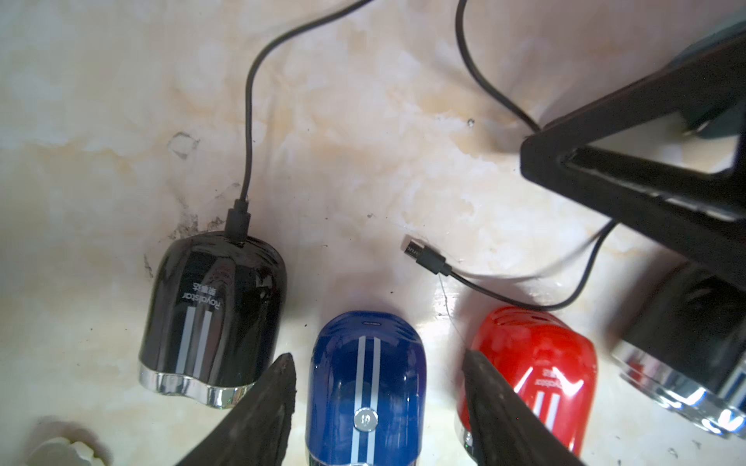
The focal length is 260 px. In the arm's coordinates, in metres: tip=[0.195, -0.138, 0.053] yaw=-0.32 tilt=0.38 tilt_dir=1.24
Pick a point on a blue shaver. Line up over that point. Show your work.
Blue shaver: at (366, 375)
Where the gripper would land: (375, 348)
Offset right in the picture ~ -0.004 m
Offset up in the picture ~ -0.009 m
Picture right, in the arm's axes = (cos(yaw), sin(yaw)) = (cos(-0.32), sin(-0.32)) = (0.949, -0.315)
Picture up, in the arm's axes = (-sin(yaw), cos(yaw)) = (0.315, 0.949)
Move = offset right * picture right + offset up * picture up = -0.004 * (0.949, -0.315) + (-0.009) * (0.315, 0.949) = (-0.007, -0.007) m
Target = tip + move = (0.195, -0.138) + (-0.007, -0.007) = (0.188, -0.145) m
Length of the move = sqrt((-0.007)**2 + (-0.007)**2) = 0.010 m
Lined up before the move (within 0.02 m)? 0.010 < 0.02, so yes
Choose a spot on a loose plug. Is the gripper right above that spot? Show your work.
Loose plug: at (422, 257)
Where the gripper would land: (375, 348)
Offset right in the picture ~ 0.023 m
Offset up in the picture ~ 0.032 m
Picture right, in the arm's axes = (cos(yaw), sin(yaw)) = (cos(-0.32), sin(-0.32)) = (0.949, -0.315)
Picture up, in the arm's axes = (-sin(yaw), cos(yaw)) = (0.315, 0.949)
Move = offset right * picture right + offset up * picture up = 0.023 * (0.949, -0.315) + 0.032 * (0.315, 0.949) = (0.032, 0.023) m
Target = tip + move = (0.195, -0.138) + (0.032, 0.023) = (0.227, -0.115) m
Length of the move = sqrt(0.032**2 + 0.023**2) = 0.039 m
Lined up (within 0.02 m)? 0.039 >= 0.02, so no
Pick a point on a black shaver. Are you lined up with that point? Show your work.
Black shaver: at (214, 305)
Where the gripper would land: (375, 348)
Offset right in the picture ~ -0.066 m
Offset up in the picture ~ 0.019 m
Picture right, in the arm's axes = (cos(yaw), sin(yaw)) = (cos(-0.32), sin(-0.32)) = (0.949, -0.315)
Picture up, in the arm's axes = (-sin(yaw), cos(yaw)) = (0.315, 0.949)
Move = offset right * picture right + offset up * picture up = -0.066 * (0.949, -0.315) + 0.019 * (0.315, 0.949) = (-0.057, 0.039) m
Target = tip + move = (0.195, -0.138) + (-0.057, 0.039) = (0.138, -0.099) m
Length of the move = sqrt((-0.057)**2 + 0.039**2) = 0.069 m
Lined up (within 0.02 m)? 0.069 >= 0.02, so no
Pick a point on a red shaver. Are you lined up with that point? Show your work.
Red shaver: at (533, 364)
Where the gripper would land: (375, 348)
Offset right in the picture ~ 0.066 m
Offset up in the picture ~ -0.006 m
Picture right, in the arm's axes = (cos(yaw), sin(yaw)) = (cos(-0.32), sin(-0.32)) = (0.949, -0.315)
Picture up, in the arm's axes = (-sin(yaw), cos(yaw)) = (0.315, 0.949)
Move = offset right * picture right + offset up * picture up = 0.066 * (0.949, -0.315) + (-0.006) * (0.315, 0.949) = (0.061, -0.026) m
Target = tip + move = (0.195, -0.138) + (0.061, -0.026) = (0.256, -0.164) m
Length of the move = sqrt(0.061**2 + (-0.026)**2) = 0.066 m
Lined up (within 0.02 m)? 0.066 >= 0.02, so no
